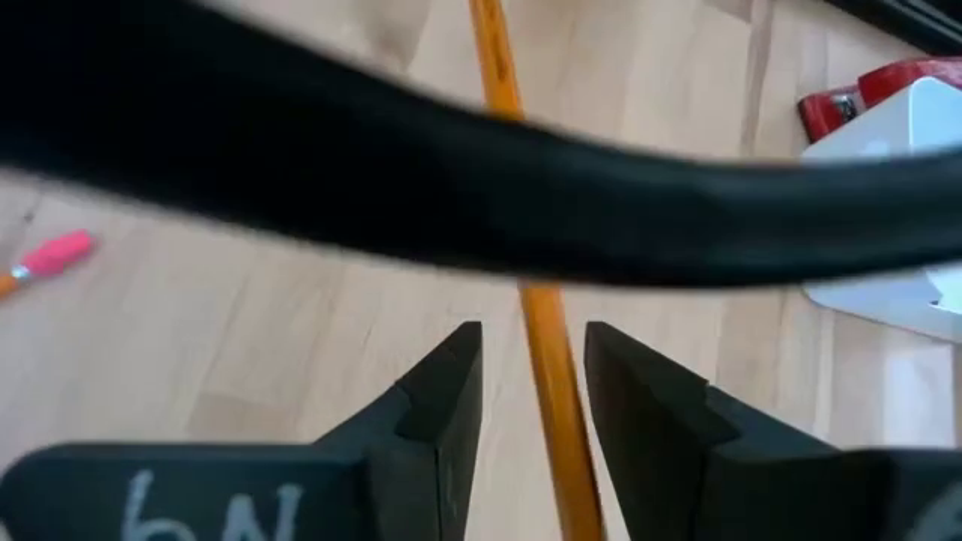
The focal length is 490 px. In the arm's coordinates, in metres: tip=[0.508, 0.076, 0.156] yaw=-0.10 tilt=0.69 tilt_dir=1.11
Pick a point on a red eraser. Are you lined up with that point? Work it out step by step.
Red eraser: pixel (62, 250)
Going straight down, the gripper lands at: (415, 384)
Gap right in the image ~ -0.164 m
Gap up in the image ~ 0.055 m
Image right, in the arm's axes = (cos(yaw), sin(yaw)) = (cos(-0.10), sin(-0.10)) = (0.995, -0.100)
Image up, in the arm's axes = (-sin(yaw), cos(yaw)) = (0.100, 0.995)
Move = gap right * image right + gap up * image up = -0.164 * (0.995, -0.100) + 0.055 * (0.100, 0.995) = (-0.158, 0.071) m
Target = tip + move = (0.508, 0.076) + (-0.158, 0.071) = (0.350, 0.147) m
Length of the move = sqrt((-0.158)**2 + 0.071**2) = 0.173 m
Lined up (within 0.02 m)? 0.173 >= 0.02, so no
